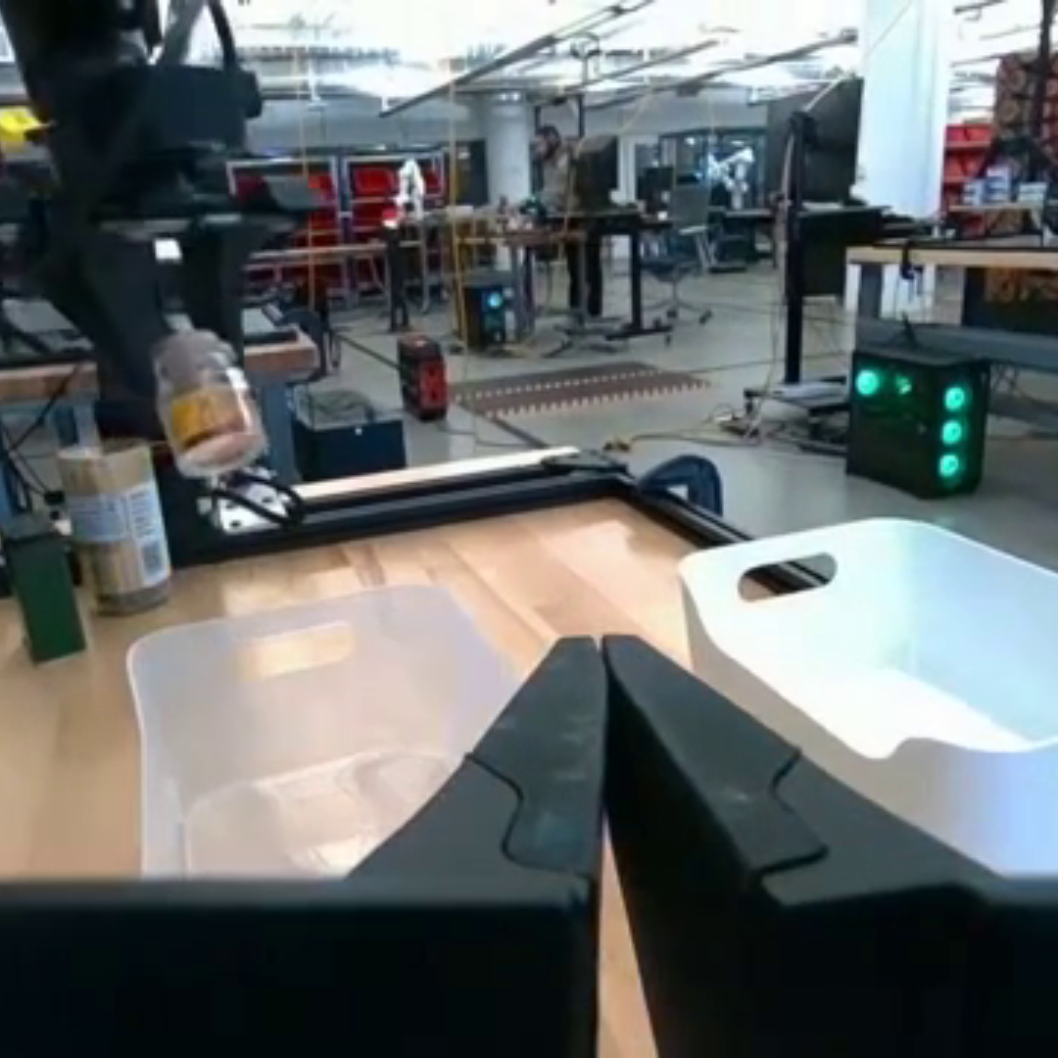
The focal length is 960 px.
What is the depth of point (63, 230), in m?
0.391
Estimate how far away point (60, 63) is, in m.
0.396
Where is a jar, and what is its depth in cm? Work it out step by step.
Pixel: (207, 404)
Edges: (181, 329), (225, 472)
Span in the image = √((225 - 181)² + (472 - 329)²) = 150 px
Real span ≈ 6.8 cm
Distance = focal length × real span / span in the image = 960 × 6.8 / 150 = 43.5 cm
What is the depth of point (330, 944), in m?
0.034
